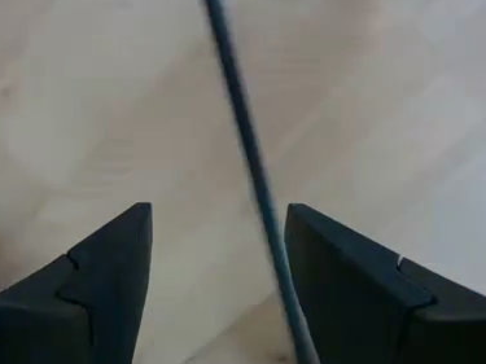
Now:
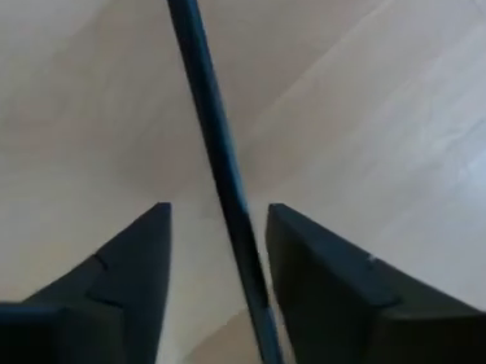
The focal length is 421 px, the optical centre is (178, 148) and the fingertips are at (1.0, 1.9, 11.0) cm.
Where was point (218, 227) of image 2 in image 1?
[255, 222]
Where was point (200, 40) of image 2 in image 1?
[241, 89]
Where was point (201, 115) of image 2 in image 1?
[243, 138]
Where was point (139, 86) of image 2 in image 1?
[201, 119]
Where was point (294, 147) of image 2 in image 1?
[312, 161]
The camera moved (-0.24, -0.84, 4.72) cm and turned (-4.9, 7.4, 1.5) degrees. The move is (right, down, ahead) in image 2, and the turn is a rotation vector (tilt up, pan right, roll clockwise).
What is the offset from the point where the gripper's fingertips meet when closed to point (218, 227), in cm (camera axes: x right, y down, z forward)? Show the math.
Match in image 1: (255, 222)
Lens distortion: small
Corrected for the turn = (255, 222) rotated by (4.9, -7.4, -1.5) degrees = (201, 183)
Disparity in y = 183 - 227 = -44 px
Pixels from centre = 183 - 148 = 35 px
Depth = (focal length * move down - pixels from centre * move ahead) / disparity = (421 * (-0.84) - 35 * 4.72) / (-44) = (-353.64 - 165.2) / (-44) = -518.84 / (-44) = 11.8 cm
Right of the camera = (x - centre x) * depth / focal length = (218 - 178) * 11.8 / 421 = 1.1 cm
Down from the camera = (y - centre y) * depth / focal length = (227 - 148) * 11.8 / 421 = 2.2 cm
Offset = (right, down, depth) - fingertips = (1.1, 2.2, 11.8) - (1.0, 1.9, 11.0) = (0.1, 0.3, 0.8) cm
Between the fingers? maybe
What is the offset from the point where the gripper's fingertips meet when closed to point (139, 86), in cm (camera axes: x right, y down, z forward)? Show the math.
Match in image 1: (201, 119)
Lens distortion: small
Corrected for the turn = (201, 119) rotated by (4.9, -7.4, -1.5) degrees = (145, 83)
Disparity in x = 145 - 139 = 6 px, too small to triangulate
Depth: about 10.6 cm
Right of the camera = (x - centre x) * depth / focal length = (139 - 178) * 10.6 / 421 = -1.0 cm
Down from the camera = (y - centre y) * depth / focal length = (86 - 148) * 10.6 / 421 = -1.6 cm
Offset = (right, down, depth) - fingertips = (-1.0, -1.6, 10.6) - (1.0, 1.9, 11.0) = (-2.0, -3.5, -0.4) cm
Between the fingers? no
